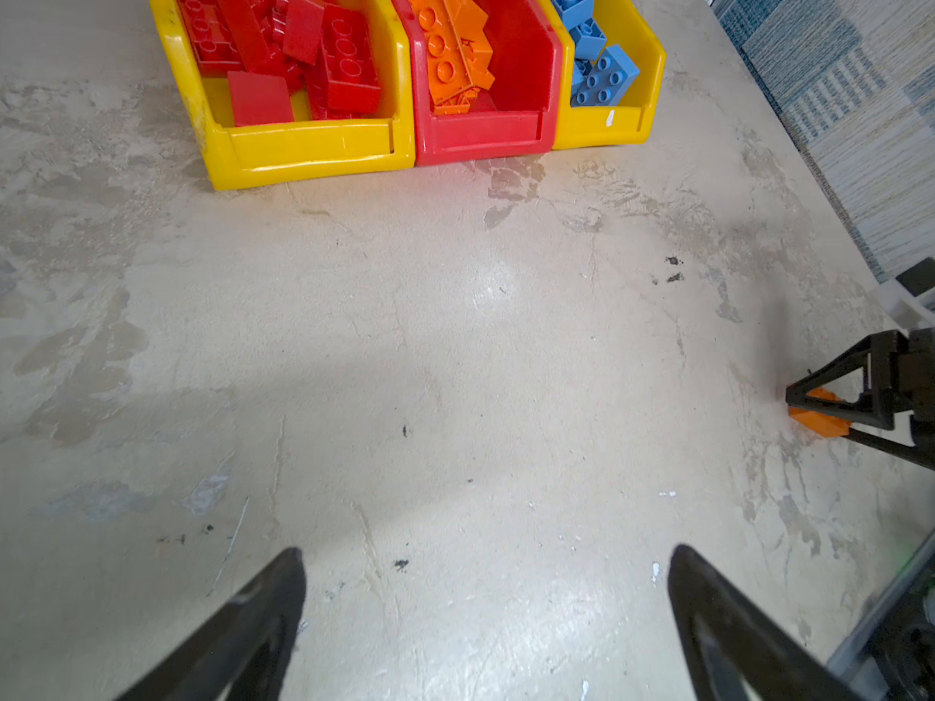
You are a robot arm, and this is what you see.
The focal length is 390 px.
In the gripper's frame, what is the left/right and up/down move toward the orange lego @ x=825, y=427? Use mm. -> The gripper should go 306mm right and 139mm down.
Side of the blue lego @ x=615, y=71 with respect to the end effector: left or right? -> Confirmed: right.
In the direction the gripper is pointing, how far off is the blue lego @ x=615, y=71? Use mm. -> Roughly 326mm ahead of the tips.
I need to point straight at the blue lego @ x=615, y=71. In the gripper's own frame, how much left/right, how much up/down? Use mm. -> Move 106mm right and 128mm up.
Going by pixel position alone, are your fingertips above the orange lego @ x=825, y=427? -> No.
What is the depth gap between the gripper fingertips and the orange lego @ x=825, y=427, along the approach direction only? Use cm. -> About 22.1cm, forward only.
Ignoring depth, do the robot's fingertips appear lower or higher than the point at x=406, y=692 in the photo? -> In the photo, the robot's fingertips appear higher than the point at x=406, y=692.
